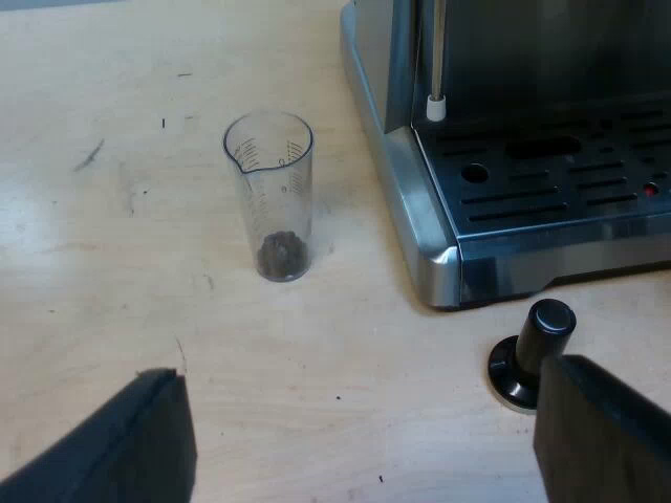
Q1. I'm trying to figure out how much farther back the surface at [604, 99] is than the surface at [453, 209]. Any idea, in mm? Leave out the unit.
A1. 68

Q2. please estimate depth for the surface at [202, 168]
I need it in mm. Leave out the unit.
A2. 518

Q3. Compare the depth of the surface at [5, 302] and the surface at [36, 186]. Which is farther?
A3. surface at [36, 186]

Q4. What's the distance to the surface at [87, 235] from the camera position, in mm? Leave out the unit.
A4. 473

